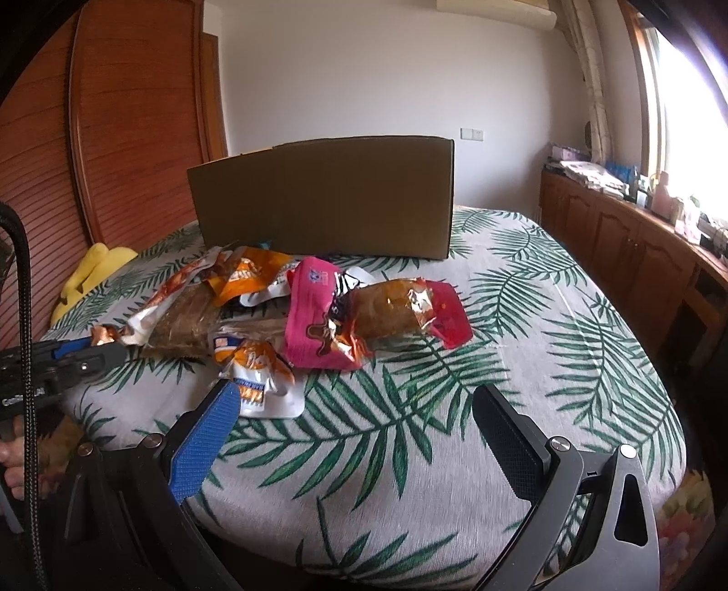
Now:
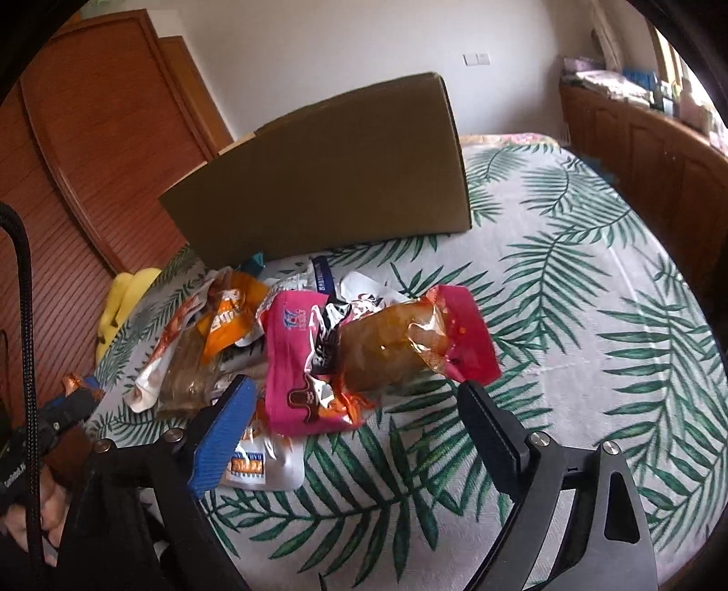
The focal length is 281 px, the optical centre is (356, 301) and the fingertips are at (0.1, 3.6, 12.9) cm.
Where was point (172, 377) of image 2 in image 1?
[171, 319]
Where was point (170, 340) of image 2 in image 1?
[170, 292]
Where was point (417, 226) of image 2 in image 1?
[406, 248]
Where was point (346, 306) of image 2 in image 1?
[356, 280]
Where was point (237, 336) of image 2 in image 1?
[255, 289]
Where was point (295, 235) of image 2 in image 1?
[304, 235]
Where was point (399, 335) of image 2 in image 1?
[402, 296]
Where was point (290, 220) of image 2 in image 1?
[304, 220]
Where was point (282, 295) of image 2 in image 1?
[308, 260]
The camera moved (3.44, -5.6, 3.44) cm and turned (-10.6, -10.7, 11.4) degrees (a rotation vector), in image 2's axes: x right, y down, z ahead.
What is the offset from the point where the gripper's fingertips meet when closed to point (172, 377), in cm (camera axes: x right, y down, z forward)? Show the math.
Match in image 1: (171, 319)
Lens distortion: too large to triangulate
Depth ≈ 17.1 cm
Right of the camera ≈ -13.7 cm
Down from the camera ≈ 5.7 cm
From the fingertips = (right, down, depth) - fingertips = (-13.7, 5.7, 17.1) - (0.1, 3.6, 12.9) = (-13.8, 2.1, 4.2) cm
Would the fingertips close on that exact spot? no
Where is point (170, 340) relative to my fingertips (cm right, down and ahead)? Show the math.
Match in image 1: (170, 292)
Lens distortion: noticeable, but triangulation still works here
Corrected for the turn = (170, 292) rotated by (10.6, 10.7, -11.4) degrees = (233, 272)
Shift in y = 272 - 340 = -68 px
Pixels from centre = 272 - 301 = -29 px
Depth = (focal length * move down - pixels from centre * move ahead) / shift = (281 * (-5.6) - (-29) * 3.44) / (-68) = (-1573.6 - (-99.76)) / (-68) = -1473.84 / (-68) = 21.7 cm
Right of the camera ≈ -17.3 cm
Down from the camera ≈ 3.6 cm
From the fingertips = (right, down, depth) - fingertips = (-17.3, 3.6, 21.7) - (0.1, 3.6, 12.9) = (-17.4, 0.0, 8.8) cm
Would the fingertips close on that exact spot? no
